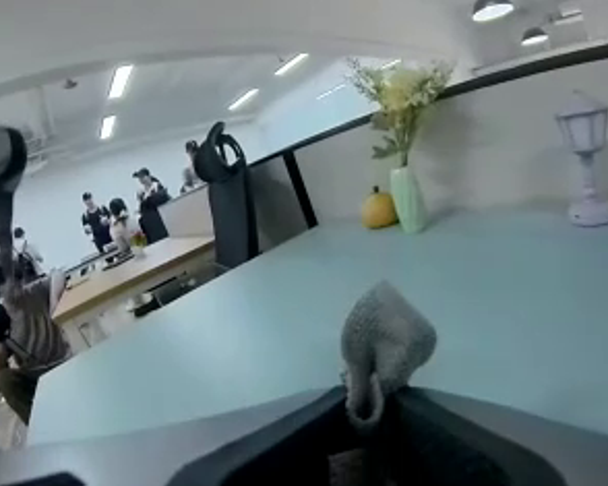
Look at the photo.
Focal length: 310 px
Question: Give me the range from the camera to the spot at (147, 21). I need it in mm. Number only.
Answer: 2023

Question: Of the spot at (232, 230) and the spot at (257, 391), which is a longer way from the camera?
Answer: spot at (232, 230)

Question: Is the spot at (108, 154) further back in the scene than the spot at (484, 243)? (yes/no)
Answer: Yes.

